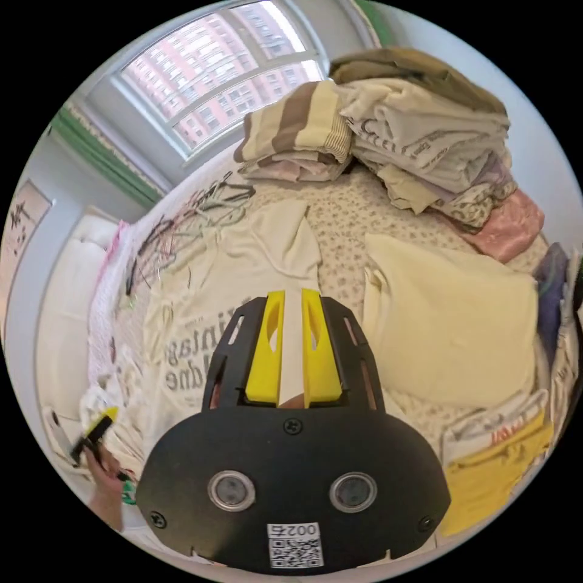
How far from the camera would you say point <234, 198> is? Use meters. 0.498 meters
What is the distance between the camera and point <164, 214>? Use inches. 31.2 inches
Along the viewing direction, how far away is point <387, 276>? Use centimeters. 18.4 centimeters
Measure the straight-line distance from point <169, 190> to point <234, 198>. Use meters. 1.631 meters
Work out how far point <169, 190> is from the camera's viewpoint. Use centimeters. 132.8 centimeters
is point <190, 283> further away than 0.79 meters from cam nope
